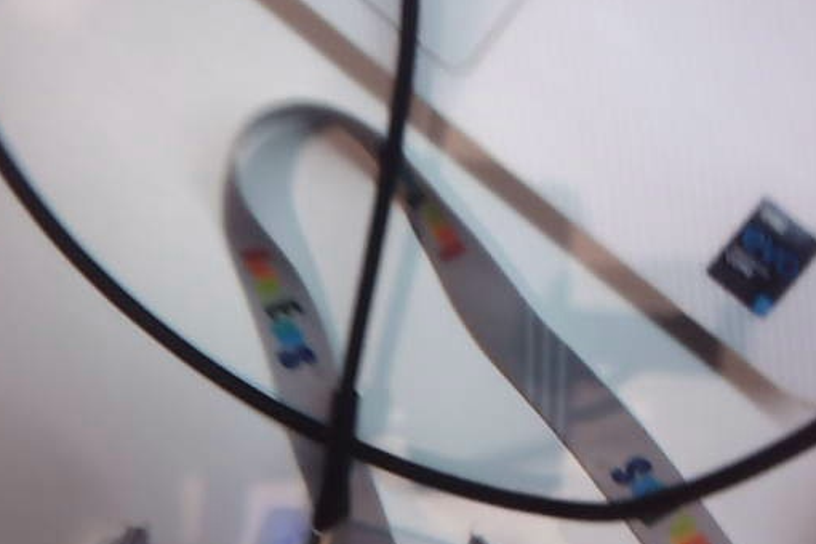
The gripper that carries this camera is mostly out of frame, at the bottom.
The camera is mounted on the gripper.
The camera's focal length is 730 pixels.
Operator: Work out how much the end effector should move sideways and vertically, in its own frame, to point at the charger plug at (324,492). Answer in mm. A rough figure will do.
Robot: left 2 mm; down 36 mm
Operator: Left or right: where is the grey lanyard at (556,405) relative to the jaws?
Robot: right
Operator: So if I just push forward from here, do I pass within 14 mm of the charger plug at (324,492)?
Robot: no
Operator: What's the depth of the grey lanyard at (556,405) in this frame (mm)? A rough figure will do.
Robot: 149 mm
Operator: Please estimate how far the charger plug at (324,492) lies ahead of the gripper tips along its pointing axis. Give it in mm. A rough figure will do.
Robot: 39 mm
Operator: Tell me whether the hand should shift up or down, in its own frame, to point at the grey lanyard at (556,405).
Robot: down
